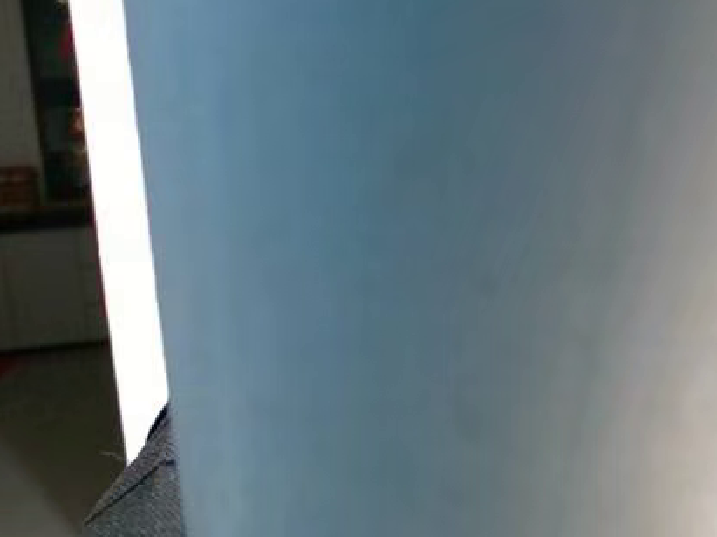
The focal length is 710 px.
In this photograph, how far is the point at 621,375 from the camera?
0.046 metres

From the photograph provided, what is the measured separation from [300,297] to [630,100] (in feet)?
0.074

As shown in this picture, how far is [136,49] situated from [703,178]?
0.123 ft

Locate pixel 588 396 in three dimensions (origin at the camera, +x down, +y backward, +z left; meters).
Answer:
(0.008, -0.047, -0.015)

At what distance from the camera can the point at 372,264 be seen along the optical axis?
4.4cm

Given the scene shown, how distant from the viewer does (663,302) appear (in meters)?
0.045

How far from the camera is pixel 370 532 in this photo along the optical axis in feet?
0.167

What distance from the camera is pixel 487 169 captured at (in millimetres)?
41

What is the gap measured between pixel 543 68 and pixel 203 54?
20 mm

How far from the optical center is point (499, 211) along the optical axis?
42 millimetres

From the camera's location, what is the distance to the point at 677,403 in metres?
0.048

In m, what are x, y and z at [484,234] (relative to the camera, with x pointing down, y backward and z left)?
(-0.002, -0.043, -0.008)

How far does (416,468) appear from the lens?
0.159 ft

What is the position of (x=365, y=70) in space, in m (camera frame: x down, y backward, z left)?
(-0.011, -0.040, 0.000)

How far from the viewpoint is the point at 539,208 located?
42 mm
